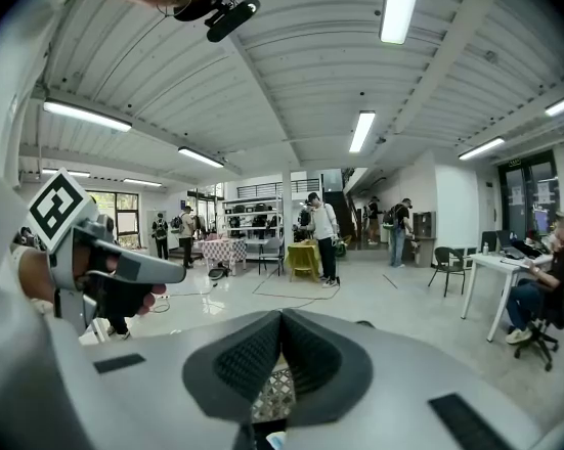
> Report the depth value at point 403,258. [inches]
Approximately 127.8 inches
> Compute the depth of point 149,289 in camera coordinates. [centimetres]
Approximately 14.0 centimetres
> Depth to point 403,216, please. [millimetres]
Approximately 2969 millimetres
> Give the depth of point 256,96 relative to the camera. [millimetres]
Approximately 1796 millimetres
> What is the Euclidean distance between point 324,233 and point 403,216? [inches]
Approximately 83.3 inches
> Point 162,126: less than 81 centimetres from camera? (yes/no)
No
